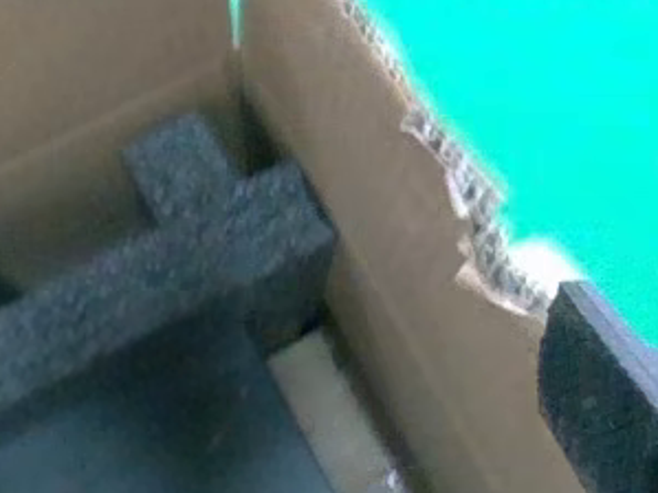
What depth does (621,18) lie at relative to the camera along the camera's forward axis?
1.638 feet

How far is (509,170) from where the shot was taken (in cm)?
47.9

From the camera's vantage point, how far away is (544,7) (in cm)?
49.8

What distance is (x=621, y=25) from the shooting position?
0.498 m

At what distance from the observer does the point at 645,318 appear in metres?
0.467
